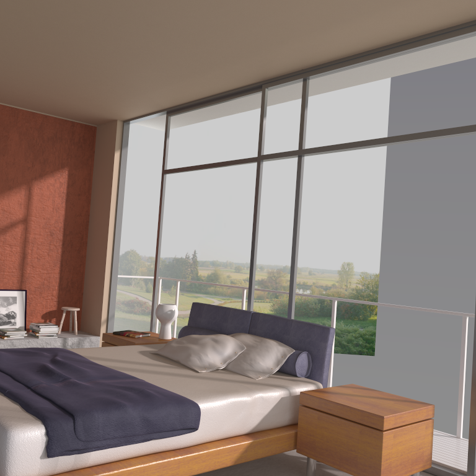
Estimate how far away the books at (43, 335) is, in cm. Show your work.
Endpoints: (29, 333), (57, 335)
True size ~ 35.8 cm
Size in pixels = sqrt((57 - 29)**2 + (335 - 333)**2) = 28 px
Focal length ~ 550 px
Distance = focal length * true size / size in pixels = 550 * 35.8 / 28 = 703.2 cm
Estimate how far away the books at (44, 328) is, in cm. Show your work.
Endpoints: (29, 327), (58, 328)
True size ~ 36.6 cm
Size in pixels = sqrt((58 - 29)**2 + (328 - 327)**2) = 29 px
Distance = focal length * true size / size in pixels = 550 * 36.6 / 29 = 694.1 cm
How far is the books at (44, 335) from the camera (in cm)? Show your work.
Endpoints: (29, 334), (57, 335)
True size ~ 36.0 cm
Size in pixels = sqrt((57 - 29)**2 + (335 - 334)**2) = 28 px
Distance = focal length * true size / size in pixels = 550 * 36.0 / 28 = 707.1 cm
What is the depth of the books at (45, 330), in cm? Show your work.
Endpoints: (30, 329), (58, 327)
True size ~ 34.4 cm
Size in pixels = sqrt((58 - 30)**2 + (329 - 327)**2) = 28 px
Distance = focal length * true size / size in pixels = 550 * 34.4 / 28 = 675.7 cm
